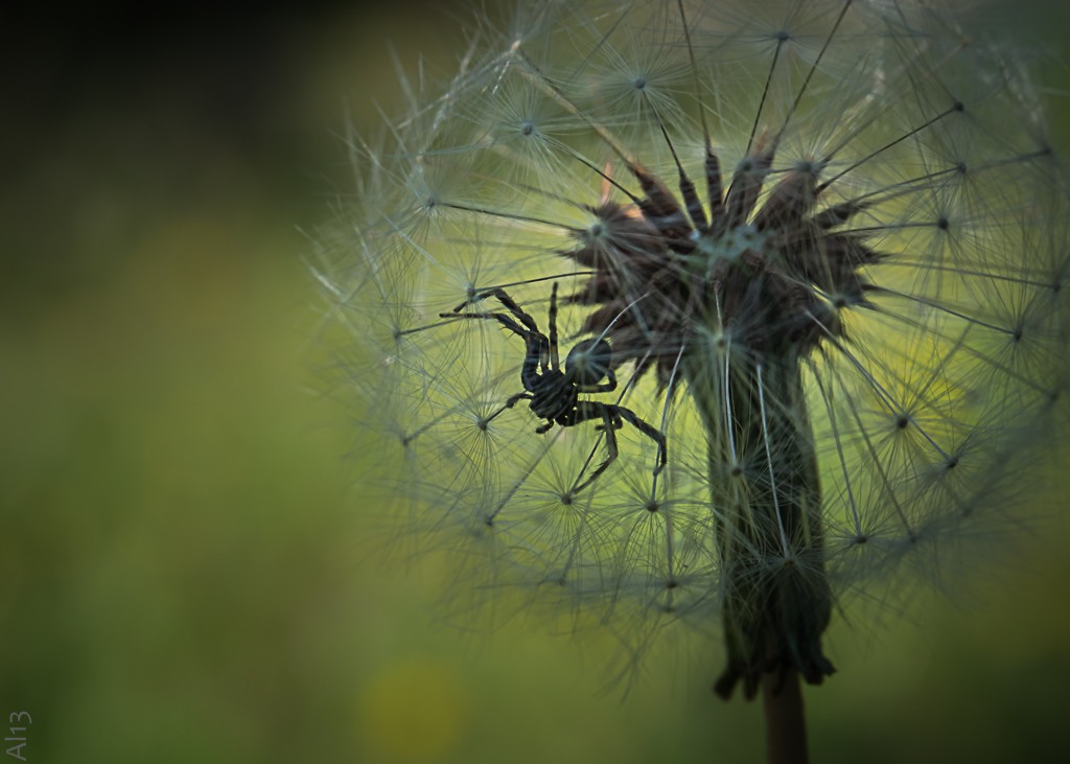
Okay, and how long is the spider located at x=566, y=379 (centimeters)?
Best guess, 1.5 cm.
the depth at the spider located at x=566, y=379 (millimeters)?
I'd estimate 78 mm.
